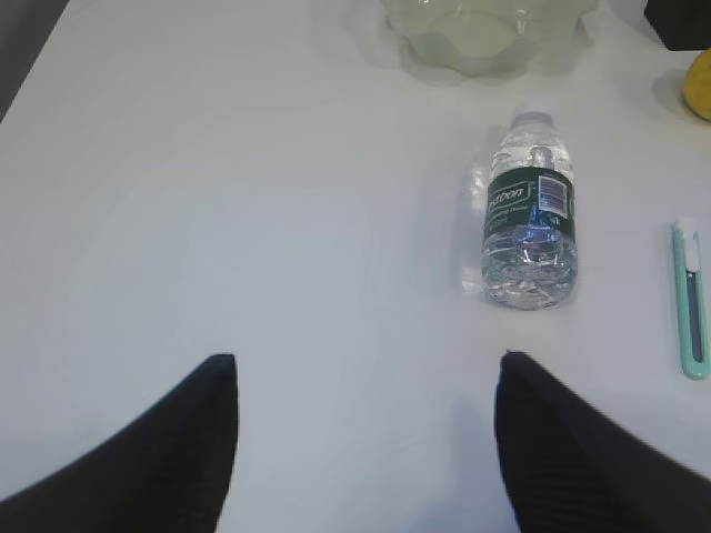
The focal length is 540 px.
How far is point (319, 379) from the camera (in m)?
0.349
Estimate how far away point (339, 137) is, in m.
0.485
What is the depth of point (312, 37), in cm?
57.7
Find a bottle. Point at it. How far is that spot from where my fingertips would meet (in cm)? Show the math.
Where the fingertips would meet: at (366, 392), depth ≈ 12.0 cm
Bottle: at (529, 255), depth ≈ 34.0 cm
Forward = object depth - fingertip depth = 34.0 - 12.0 = 22.0 cm
Right of the fingertips ≈ 10.5 cm
Down from the fingertips ≈ -2.7 cm
Straight-line distance = sqrt(forward^2 + right^2 + down^2) = sqrt(22.0^2 + 10.5^2 + (-2.7)^2) = 24.5 cm
